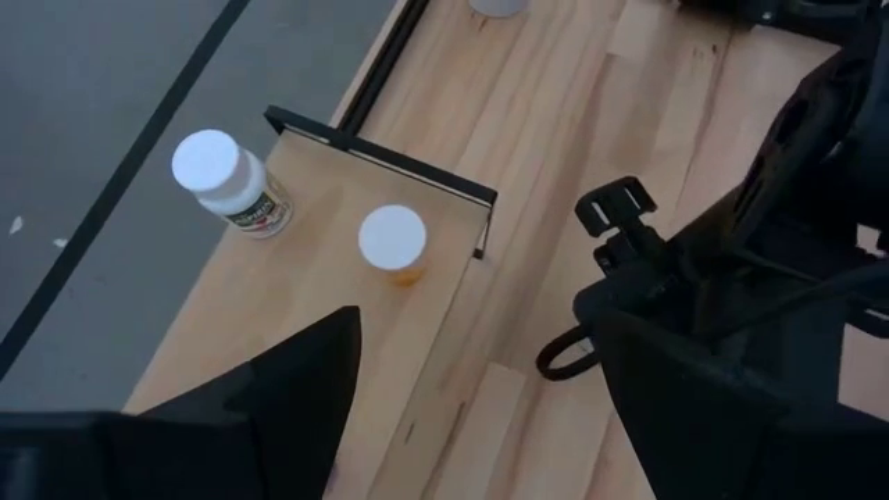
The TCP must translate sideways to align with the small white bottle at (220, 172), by 16 cm to the left.
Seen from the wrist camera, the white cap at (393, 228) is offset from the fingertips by 5 cm to the left.
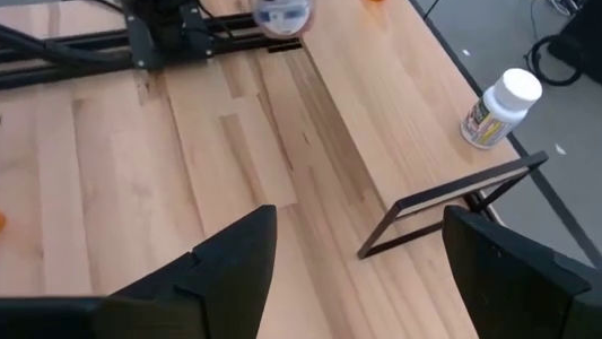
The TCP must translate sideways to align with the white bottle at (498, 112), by 17 cm to the right.
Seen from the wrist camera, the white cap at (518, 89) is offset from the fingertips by 18 cm to the right.
